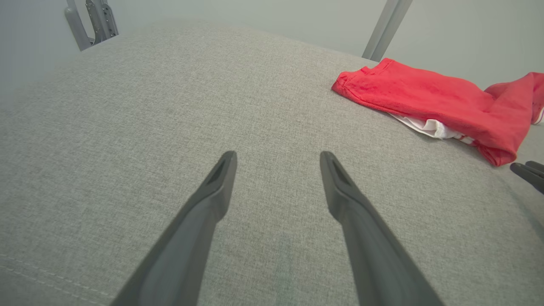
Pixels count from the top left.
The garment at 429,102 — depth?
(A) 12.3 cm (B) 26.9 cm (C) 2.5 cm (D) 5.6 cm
(B)
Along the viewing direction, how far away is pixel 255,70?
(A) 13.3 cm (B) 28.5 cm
(B)
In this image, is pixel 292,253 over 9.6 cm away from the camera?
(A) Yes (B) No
(A)
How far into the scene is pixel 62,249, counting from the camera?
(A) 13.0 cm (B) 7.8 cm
(A)
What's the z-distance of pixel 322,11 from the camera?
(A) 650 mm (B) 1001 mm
(A)
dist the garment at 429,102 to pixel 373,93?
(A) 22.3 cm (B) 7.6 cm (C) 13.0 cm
(B)
